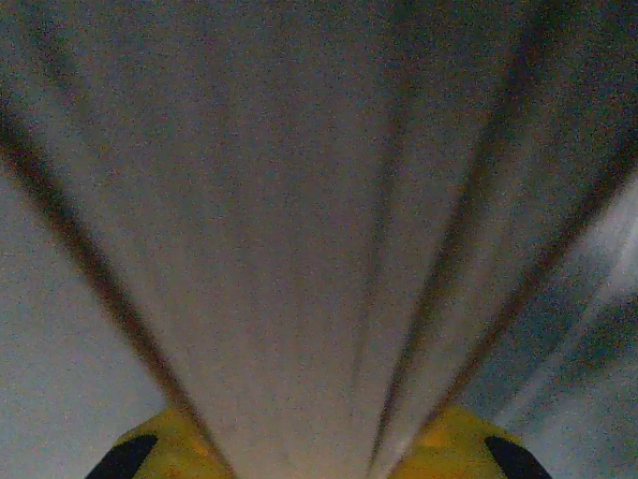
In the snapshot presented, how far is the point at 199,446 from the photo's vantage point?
0.062m

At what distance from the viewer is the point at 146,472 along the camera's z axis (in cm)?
5.5

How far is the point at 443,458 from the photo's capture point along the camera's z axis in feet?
0.193

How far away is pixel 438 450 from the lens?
0.199 feet

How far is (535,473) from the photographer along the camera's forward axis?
0.183 feet

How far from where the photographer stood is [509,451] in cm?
6.0

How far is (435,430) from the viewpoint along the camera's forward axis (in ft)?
0.216
